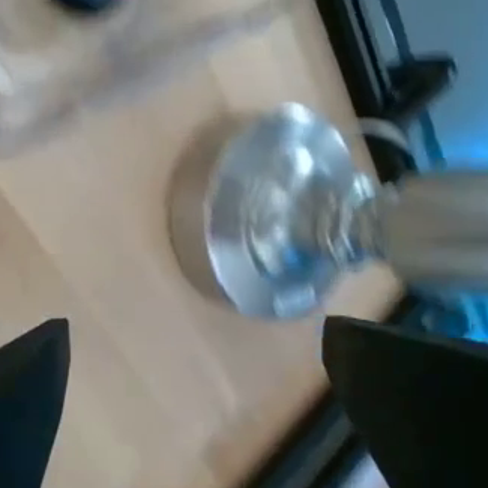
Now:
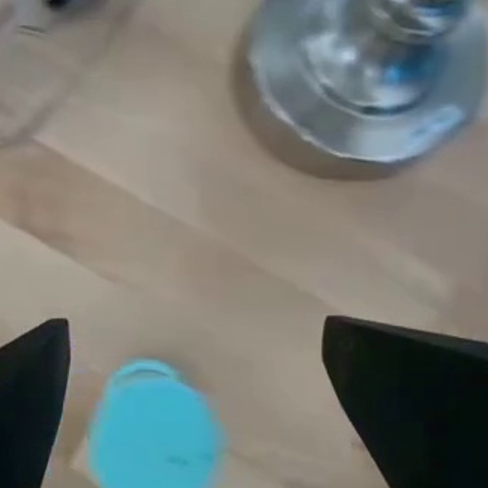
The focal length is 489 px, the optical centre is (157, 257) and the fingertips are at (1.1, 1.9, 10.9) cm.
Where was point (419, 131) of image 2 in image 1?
[286, 302]
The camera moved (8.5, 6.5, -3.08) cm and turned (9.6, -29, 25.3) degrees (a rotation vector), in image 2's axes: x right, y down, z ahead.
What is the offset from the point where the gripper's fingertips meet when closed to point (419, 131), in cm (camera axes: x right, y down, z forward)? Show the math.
Match in image 1: (286, 302)
Lens distortion: small
Corrected for the turn = (286, 302) rotated by (-9.6, 29, -25.3) degrees = (657, 265)
Disparity in x = 657 - 419 = 238 px
Pixels from centre = 657 - 157 = 500 px
Depth = (focal length * move right - pixels from centre * move ahead) / disparity = (489 * 8.5 - 500 * (-3.08)) / 238 = (4156.5 - (-1540)) / 238 = 5696.5 / 238 = 23.9 cm
Right of the camera = (x - centre x) * depth / focal length = (419 - 157) * 23.9 / 489 = 12.8 cm
Down from the camera = (y - centre y) * depth / focal length = (131 - 257) * 23.9 / 489 = -6.2 cm
Offset = (right, down, depth) - fingertips = (12.8, -6.2, 23.9) - (1.1, 1.9, 10.9) = (11.7, -8.1, 13.0) cm
Between the fingers? no
